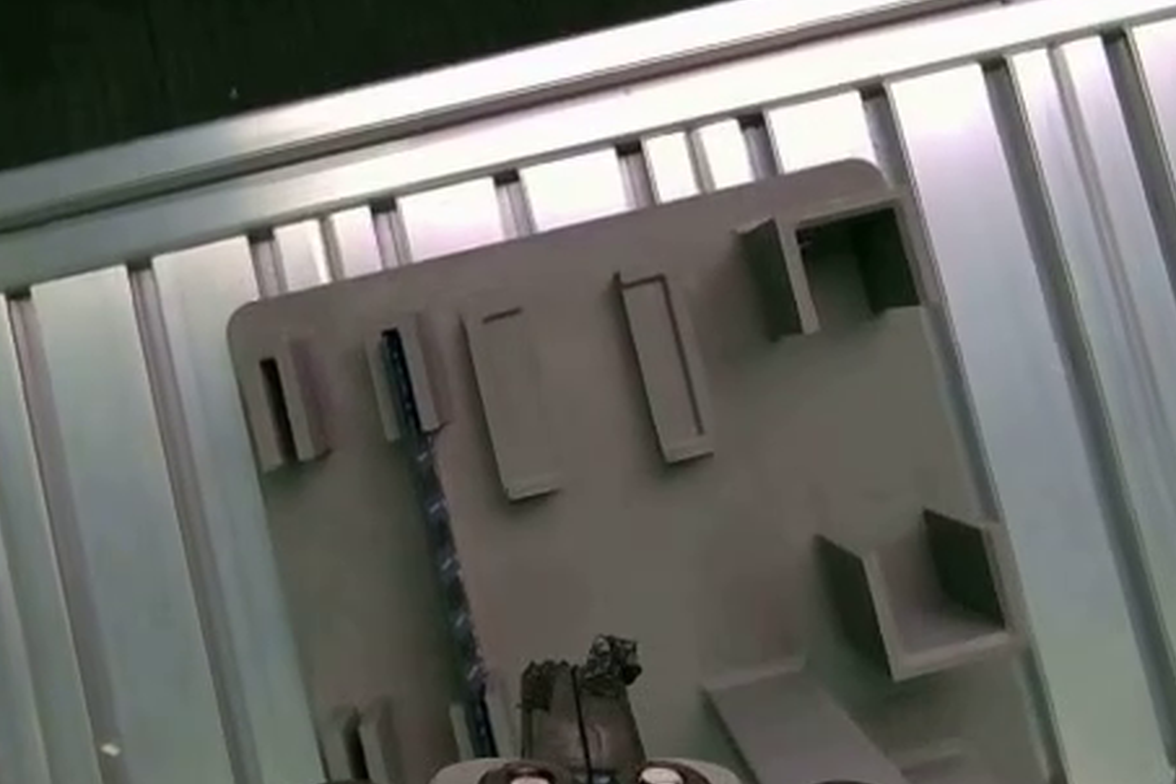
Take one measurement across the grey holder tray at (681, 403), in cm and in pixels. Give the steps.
Actual span ≈ 20.7 cm
Opposite edges: (305, 651), (975, 493)
Span in the image = √((975 − 305)² + (651 − 493)²) = 688 px
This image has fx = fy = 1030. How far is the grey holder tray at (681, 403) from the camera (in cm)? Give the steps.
Depth = focal length × actual span ÷ span in the image = 1030 × 20.7 ÷ 688 = 31.0 cm
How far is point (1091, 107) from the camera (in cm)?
32.4
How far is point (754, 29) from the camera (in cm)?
32.6
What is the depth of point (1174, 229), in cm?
32.1
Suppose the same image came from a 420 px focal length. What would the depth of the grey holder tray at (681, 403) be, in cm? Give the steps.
Depth = focal length × actual span ÷ span in the image = 420 × 20.7 ÷ 688 = 12.6 cm
